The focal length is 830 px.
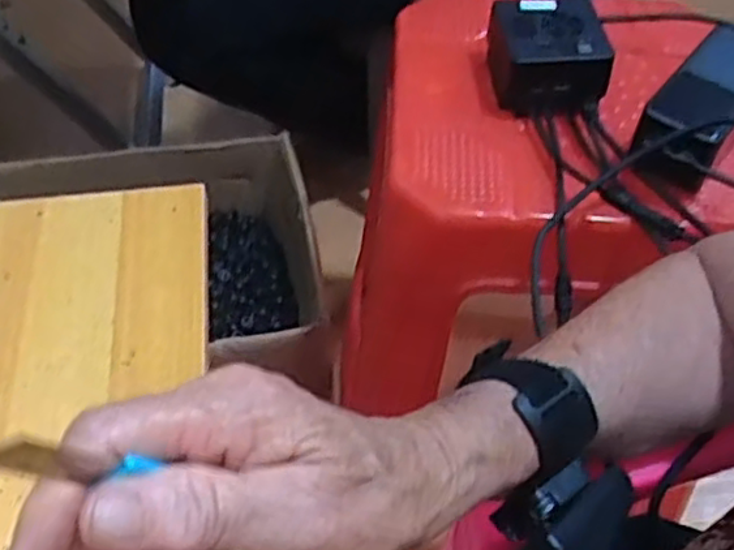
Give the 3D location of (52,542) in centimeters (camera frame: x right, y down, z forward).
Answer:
(-8.5, 7.3, 22.7)

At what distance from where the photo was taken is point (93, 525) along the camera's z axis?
0.219m

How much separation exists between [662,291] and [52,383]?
11.99 inches

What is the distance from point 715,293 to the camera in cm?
37.3

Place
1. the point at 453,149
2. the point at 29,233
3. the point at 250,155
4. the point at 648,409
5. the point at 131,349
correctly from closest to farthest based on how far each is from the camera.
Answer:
the point at 648,409, the point at 131,349, the point at 29,233, the point at 453,149, the point at 250,155

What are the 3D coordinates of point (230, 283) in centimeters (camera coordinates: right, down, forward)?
(-15.7, 1.0, 95.7)

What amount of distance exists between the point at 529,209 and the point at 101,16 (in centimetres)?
92.9

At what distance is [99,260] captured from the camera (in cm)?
46.9

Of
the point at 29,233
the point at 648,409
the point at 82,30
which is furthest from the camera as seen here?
the point at 82,30

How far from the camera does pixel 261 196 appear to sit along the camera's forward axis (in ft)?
3.412

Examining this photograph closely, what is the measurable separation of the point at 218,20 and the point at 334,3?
0.127 metres

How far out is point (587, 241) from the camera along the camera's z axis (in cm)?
54.4

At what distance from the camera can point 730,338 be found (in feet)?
1.167

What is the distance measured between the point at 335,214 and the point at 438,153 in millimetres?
586

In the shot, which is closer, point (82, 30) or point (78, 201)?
point (78, 201)

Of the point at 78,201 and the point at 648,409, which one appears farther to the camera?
the point at 78,201

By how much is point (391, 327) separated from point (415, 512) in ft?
1.202

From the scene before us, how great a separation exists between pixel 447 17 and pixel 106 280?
14.49 inches

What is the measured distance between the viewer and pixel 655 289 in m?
0.383

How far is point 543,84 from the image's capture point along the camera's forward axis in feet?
1.887

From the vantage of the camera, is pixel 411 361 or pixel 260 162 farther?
pixel 260 162

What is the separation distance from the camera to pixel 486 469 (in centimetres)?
29.7

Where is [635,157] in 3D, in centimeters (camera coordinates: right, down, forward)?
(16.9, -7.4, 51.6)
